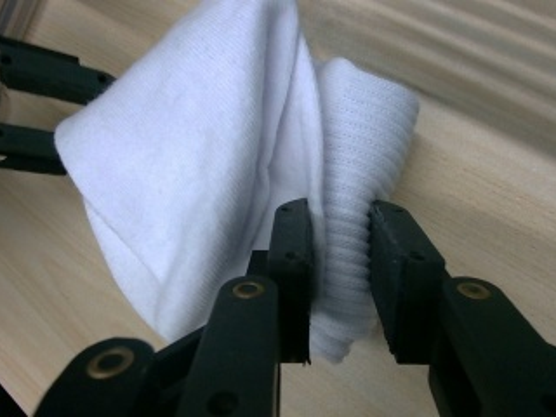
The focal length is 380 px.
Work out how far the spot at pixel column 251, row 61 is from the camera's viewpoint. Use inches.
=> approximately 3.3 inches
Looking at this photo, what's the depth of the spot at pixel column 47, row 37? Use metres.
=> approximately 0.190 metres
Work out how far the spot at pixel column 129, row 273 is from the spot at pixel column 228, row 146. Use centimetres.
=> approximately 4.1 centimetres
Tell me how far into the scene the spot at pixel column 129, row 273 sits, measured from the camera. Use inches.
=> approximately 3.8 inches
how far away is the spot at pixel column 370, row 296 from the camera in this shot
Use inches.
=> approximately 3.5 inches
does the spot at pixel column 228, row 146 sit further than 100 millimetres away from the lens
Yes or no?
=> no
